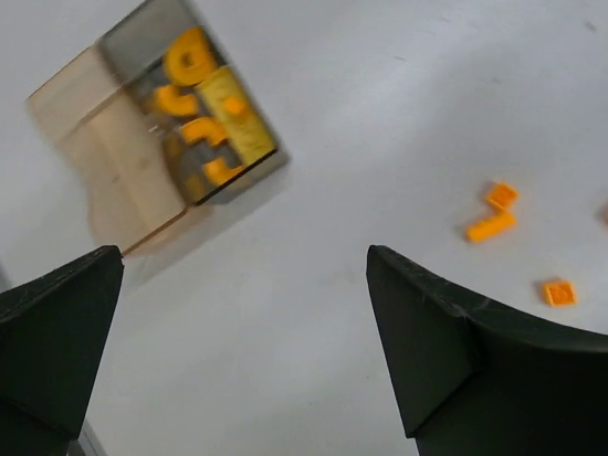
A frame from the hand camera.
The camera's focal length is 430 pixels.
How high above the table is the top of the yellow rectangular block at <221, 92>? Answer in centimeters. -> approximately 2.6 cm
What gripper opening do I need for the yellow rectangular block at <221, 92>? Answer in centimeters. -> approximately 2.9 cm
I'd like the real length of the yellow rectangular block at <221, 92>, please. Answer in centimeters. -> approximately 8.3 cm
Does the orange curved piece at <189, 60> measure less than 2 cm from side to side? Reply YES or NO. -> NO
